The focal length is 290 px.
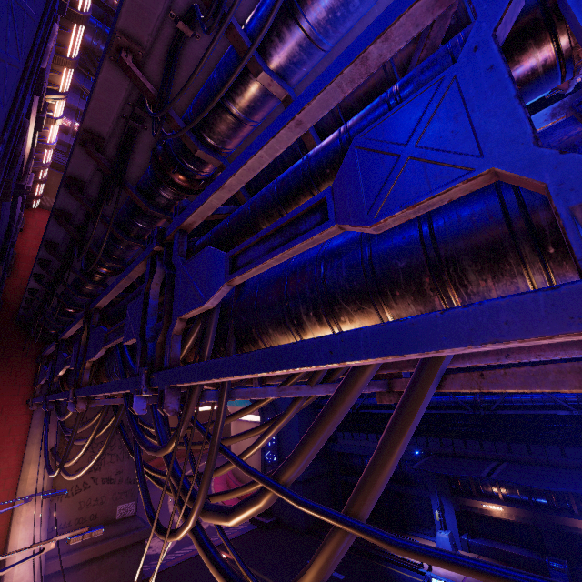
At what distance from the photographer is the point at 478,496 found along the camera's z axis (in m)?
19.5

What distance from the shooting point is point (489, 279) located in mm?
1804

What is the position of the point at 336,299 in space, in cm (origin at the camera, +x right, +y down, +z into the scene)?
(40, 8, 254)

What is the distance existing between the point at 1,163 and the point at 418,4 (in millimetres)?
2662

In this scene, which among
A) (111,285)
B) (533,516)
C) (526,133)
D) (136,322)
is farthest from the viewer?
(533,516)

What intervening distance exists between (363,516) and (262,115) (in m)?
4.78

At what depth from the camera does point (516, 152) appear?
4.36 feet

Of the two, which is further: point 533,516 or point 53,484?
point 533,516

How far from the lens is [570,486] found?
13477 millimetres

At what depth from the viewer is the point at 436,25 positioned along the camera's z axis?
2.22 metres

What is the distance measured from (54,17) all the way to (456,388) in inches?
158

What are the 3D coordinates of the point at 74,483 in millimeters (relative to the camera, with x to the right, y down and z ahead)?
(-11052, 9800, 14828)

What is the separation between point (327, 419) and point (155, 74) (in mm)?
5266

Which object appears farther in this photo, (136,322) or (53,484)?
(53,484)

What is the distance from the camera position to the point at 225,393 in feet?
11.5

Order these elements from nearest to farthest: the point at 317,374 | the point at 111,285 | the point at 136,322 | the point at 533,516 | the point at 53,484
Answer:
1. the point at 317,374
2. the point at 136,322
3. the point at 111,285
4. the point at 53,484
5. the point at 533,516

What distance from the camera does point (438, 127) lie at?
162cm

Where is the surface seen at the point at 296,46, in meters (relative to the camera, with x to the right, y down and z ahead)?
(0.06, -2.71, 3.23)

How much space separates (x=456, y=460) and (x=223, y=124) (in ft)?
75.3

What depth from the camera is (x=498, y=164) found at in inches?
54.1

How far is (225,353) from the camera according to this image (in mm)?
3580

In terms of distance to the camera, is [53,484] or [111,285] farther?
[53,484]

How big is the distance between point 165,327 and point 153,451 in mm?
1640
